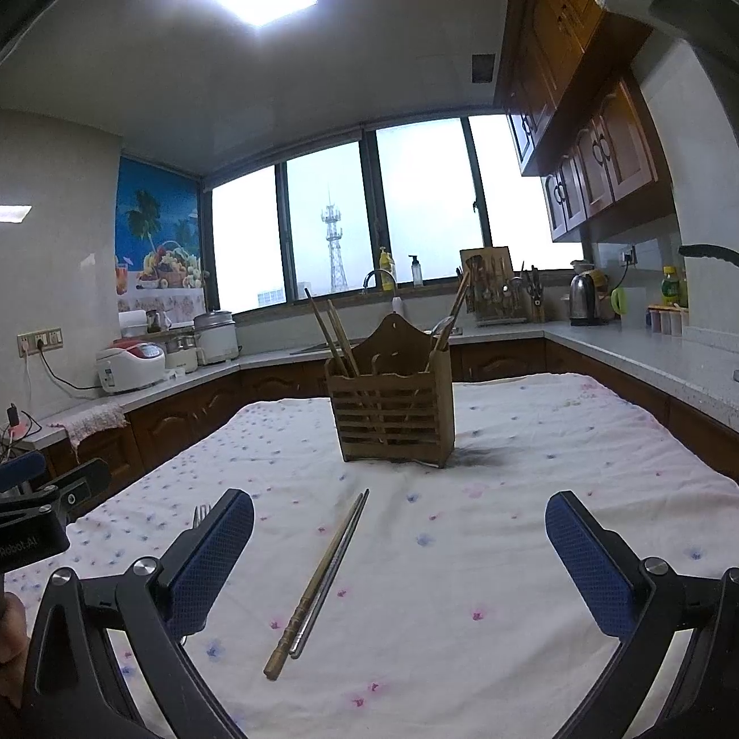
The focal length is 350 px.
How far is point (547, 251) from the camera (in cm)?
199.3
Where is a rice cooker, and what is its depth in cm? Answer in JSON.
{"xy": [215, 329], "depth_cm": 180.2}
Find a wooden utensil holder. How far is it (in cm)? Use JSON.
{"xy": [398, 414], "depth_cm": 41.5}
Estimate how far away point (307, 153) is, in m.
2.100
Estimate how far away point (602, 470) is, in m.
0.321
